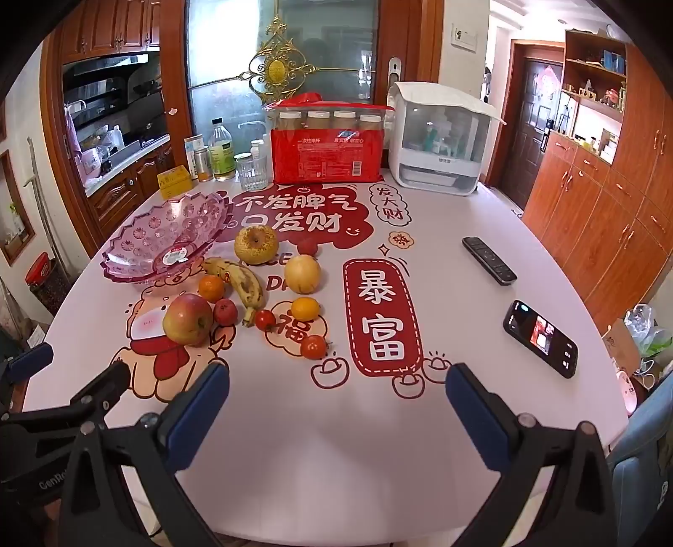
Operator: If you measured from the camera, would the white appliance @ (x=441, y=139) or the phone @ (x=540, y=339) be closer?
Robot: phone
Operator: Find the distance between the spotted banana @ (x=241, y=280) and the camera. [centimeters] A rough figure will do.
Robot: 34
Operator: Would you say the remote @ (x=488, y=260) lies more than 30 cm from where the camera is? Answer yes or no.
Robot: yes
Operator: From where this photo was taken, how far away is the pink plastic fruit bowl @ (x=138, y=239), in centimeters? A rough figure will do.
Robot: 41
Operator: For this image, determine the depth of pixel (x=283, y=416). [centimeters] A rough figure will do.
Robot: 24
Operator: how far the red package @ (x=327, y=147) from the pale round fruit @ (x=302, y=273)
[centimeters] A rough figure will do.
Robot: 40
